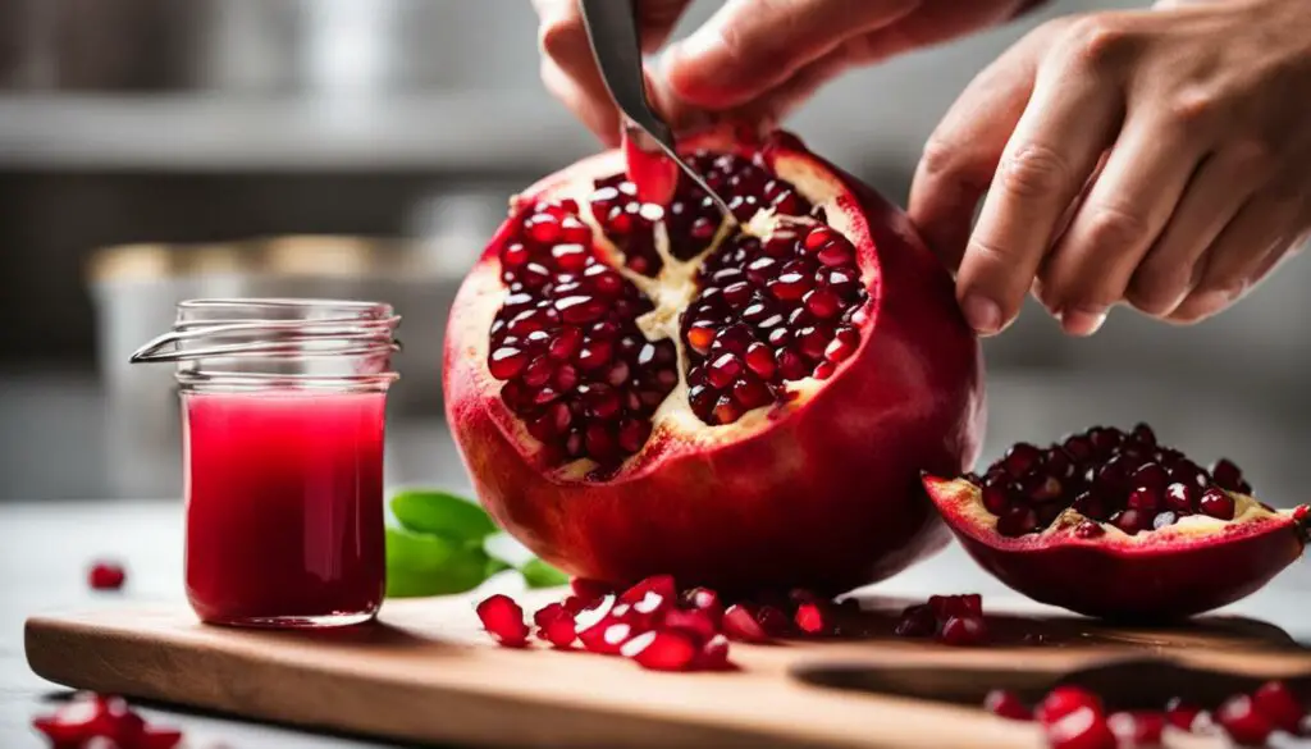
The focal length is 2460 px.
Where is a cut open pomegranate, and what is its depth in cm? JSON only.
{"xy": [712, 375], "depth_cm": 55.1}
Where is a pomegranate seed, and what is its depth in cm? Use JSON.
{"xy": [661, 651], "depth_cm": 48.5}
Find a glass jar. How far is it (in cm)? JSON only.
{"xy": [282, 457], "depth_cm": 52.9}
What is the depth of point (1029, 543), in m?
0.54
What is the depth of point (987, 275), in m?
0.55
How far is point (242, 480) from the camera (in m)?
0.53
